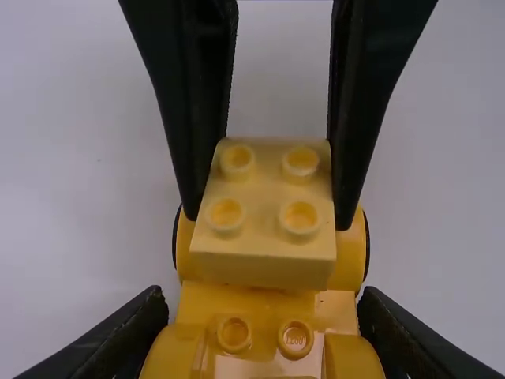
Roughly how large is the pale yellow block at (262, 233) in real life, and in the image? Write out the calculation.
Actual size ≈ 4.1 cm
Opposite edges: (262, 287), (264, 139)
Apparent size = √((264 - 262)² + (287 - 139)²) = 148 px
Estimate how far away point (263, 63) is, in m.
0.195
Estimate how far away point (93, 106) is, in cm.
17.1
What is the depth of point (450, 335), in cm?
10.2
